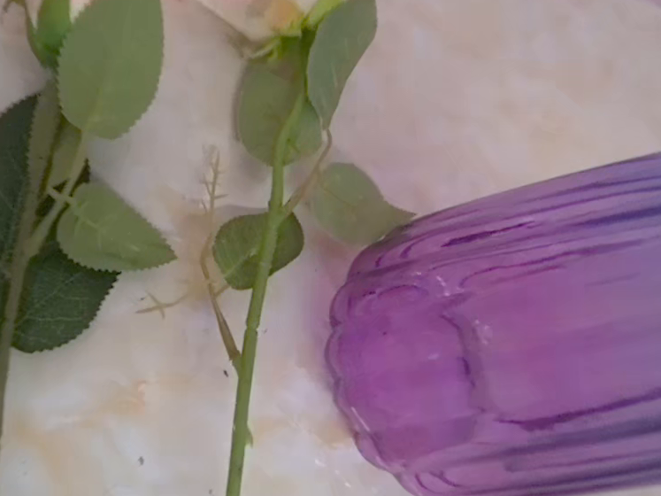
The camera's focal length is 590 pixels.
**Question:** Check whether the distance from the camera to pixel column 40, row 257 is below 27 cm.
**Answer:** Yep

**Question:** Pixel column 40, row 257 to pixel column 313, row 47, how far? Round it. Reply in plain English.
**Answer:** 13 cm

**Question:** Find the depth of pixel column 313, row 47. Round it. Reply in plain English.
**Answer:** Roughly 25 cm from the viewpoint.

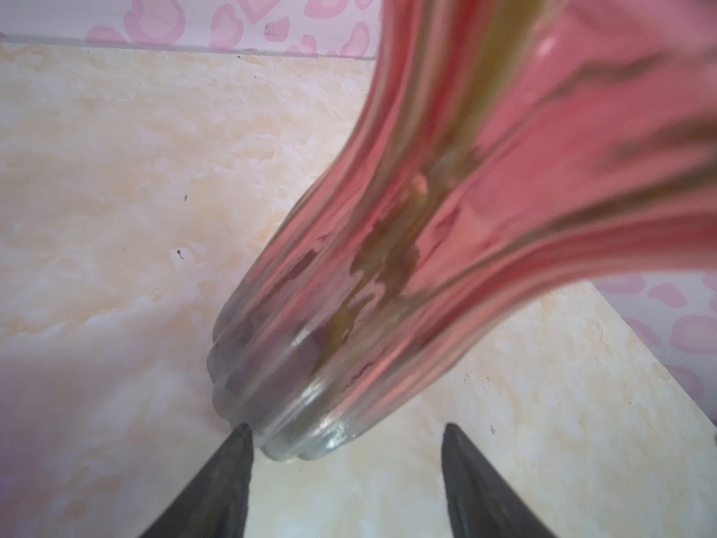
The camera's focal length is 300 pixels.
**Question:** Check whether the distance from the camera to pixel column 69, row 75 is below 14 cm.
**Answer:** Nope

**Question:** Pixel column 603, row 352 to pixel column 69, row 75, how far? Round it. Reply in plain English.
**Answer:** 60 cm

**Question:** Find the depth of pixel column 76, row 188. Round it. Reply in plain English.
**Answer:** Roughly 19 cm from the viewpoint.

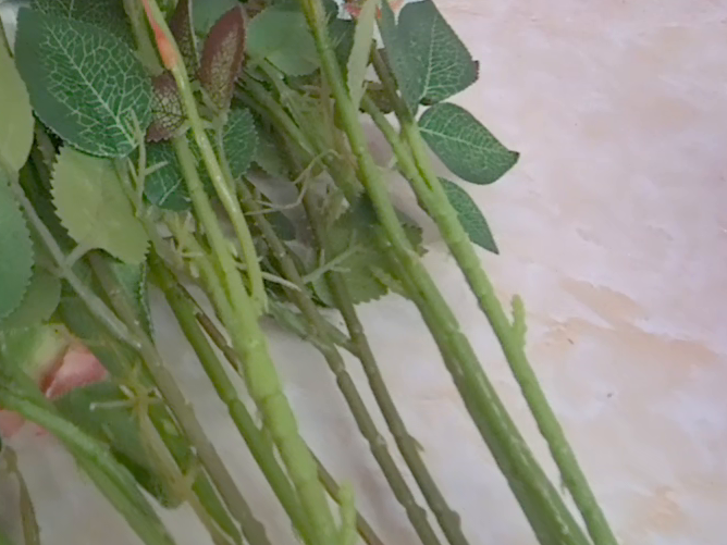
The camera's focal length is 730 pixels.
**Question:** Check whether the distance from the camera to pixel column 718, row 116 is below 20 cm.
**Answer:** Nope

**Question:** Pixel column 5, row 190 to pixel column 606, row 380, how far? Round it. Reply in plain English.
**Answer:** 20 cm

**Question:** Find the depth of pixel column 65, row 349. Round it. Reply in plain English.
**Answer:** Roughly 19 cm from the viewpoint.

